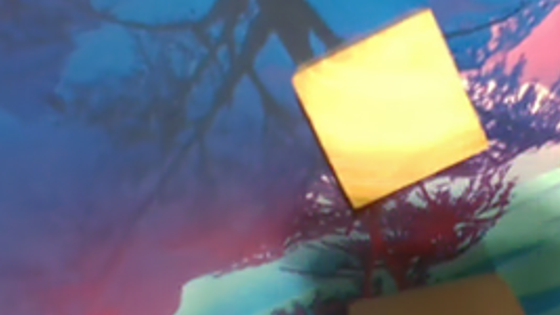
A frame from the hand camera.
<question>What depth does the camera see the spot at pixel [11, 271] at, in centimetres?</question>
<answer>36</answer>
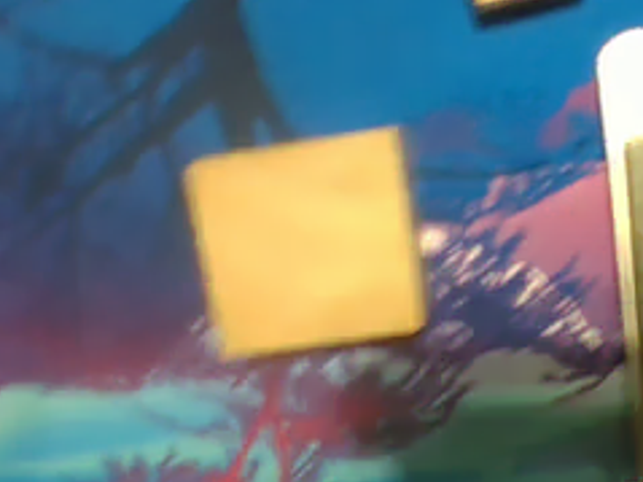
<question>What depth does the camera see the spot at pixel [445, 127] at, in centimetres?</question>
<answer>33</answer>
